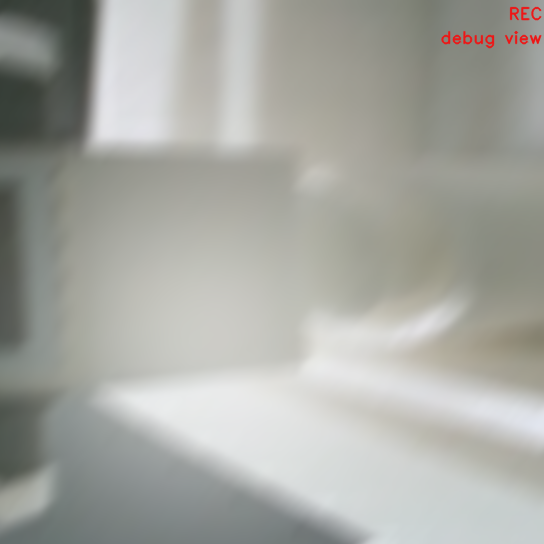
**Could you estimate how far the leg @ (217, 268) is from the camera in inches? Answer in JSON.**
{"answer_in": 3.1}

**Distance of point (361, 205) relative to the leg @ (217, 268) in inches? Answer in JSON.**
{"answer_in": 0.7}

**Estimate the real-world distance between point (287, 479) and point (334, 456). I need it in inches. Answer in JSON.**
{"answer_in": 0.4}

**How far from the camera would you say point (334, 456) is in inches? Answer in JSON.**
{"answer_in": 4.7}

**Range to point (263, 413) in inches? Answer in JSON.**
{"answer_in": 5.1}

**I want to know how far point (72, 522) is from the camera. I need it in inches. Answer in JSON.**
{"answer_in": 9.5}

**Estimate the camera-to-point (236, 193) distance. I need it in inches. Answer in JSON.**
{"answer_in": 3.1}

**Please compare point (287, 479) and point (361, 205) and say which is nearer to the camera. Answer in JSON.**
{"answer": "point (361, 205)"}

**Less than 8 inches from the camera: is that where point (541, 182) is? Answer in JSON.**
{"answer": true}

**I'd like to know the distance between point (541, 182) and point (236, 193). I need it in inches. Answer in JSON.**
{"answer_in": 1.8}

